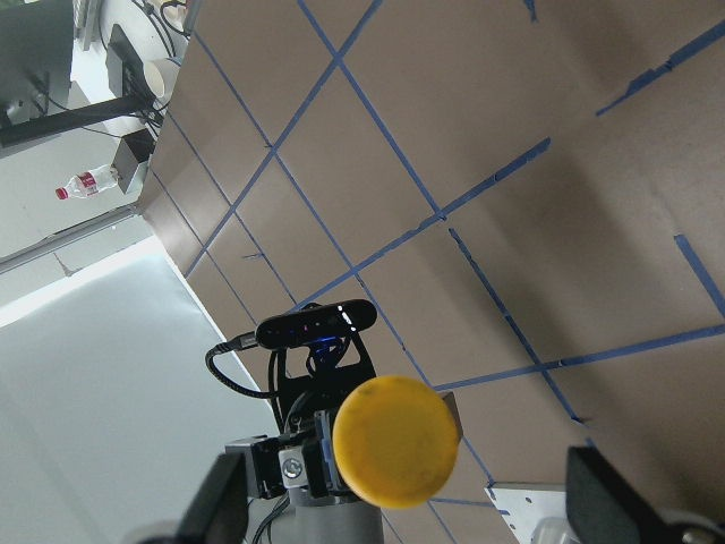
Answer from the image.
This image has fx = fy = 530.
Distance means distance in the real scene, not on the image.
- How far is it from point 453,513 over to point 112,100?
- 1166 millimetres
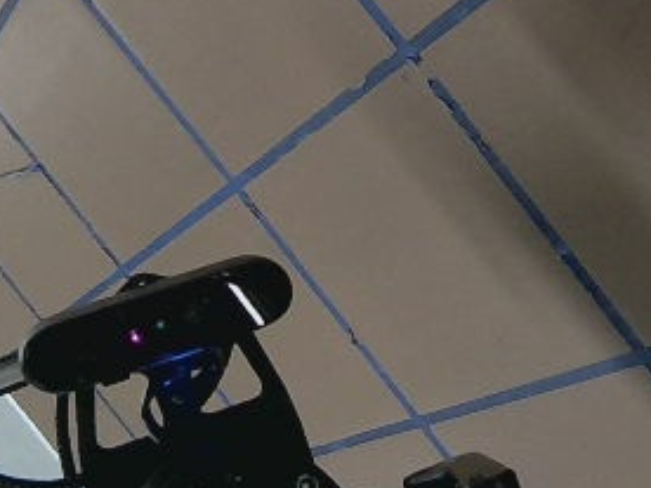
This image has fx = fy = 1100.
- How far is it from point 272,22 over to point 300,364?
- 338 millimetres
